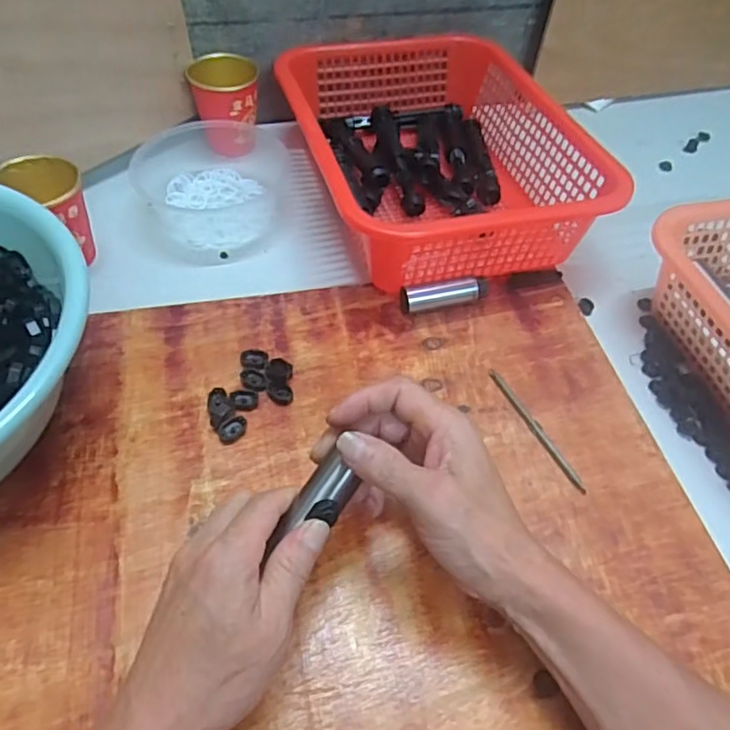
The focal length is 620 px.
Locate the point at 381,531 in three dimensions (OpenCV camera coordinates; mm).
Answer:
(11, 111, 408)

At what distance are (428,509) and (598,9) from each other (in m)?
0.64

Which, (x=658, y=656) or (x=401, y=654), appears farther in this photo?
(x=401, y=654)

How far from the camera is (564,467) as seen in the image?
0.44 m

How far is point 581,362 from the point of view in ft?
1.66

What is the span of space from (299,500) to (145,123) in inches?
18.61

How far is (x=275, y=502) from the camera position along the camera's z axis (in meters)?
0.34

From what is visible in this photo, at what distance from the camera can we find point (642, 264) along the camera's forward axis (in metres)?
0.61

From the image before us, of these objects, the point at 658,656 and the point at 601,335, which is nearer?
the point at 658,656

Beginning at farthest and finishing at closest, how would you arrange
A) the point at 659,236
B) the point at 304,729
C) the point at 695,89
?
the point at 695,89
the point at 659,236
the point at 304,729

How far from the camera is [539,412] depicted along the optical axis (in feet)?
1.56

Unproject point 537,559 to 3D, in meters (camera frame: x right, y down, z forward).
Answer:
(0.090, 0.102, 0.323)

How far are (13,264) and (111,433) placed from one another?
0.490 feet

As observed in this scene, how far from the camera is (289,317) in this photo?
51.9 cm

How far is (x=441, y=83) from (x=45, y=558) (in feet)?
2.05

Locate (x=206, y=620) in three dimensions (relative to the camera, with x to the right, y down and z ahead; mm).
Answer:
(-75, 120, 290)

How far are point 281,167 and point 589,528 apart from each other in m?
0.46

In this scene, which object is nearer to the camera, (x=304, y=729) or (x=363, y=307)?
(x=304, y=729)

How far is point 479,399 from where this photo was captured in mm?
478

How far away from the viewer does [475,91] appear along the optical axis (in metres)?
0.70

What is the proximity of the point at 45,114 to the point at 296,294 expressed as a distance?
11.12 inches

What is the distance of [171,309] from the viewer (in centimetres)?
51.7

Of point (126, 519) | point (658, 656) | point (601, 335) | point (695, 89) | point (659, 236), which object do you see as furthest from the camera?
point (695, 89)
